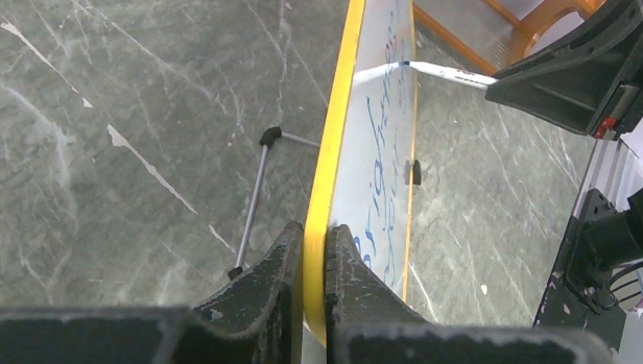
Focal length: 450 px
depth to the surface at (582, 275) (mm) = 556
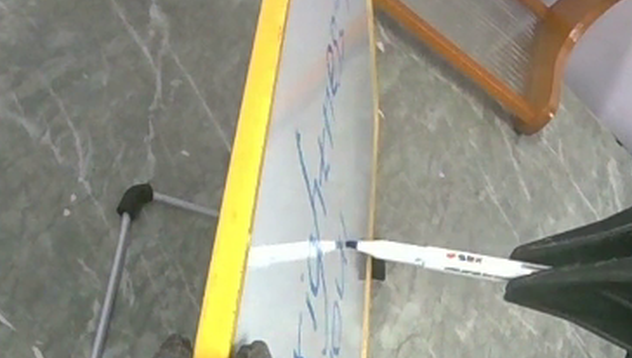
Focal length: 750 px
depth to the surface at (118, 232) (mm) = 405
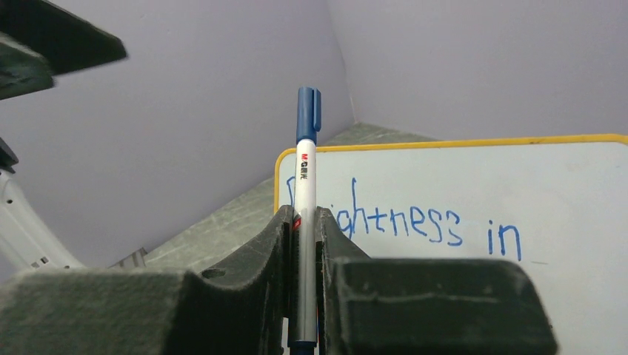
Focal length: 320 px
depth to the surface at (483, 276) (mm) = 34
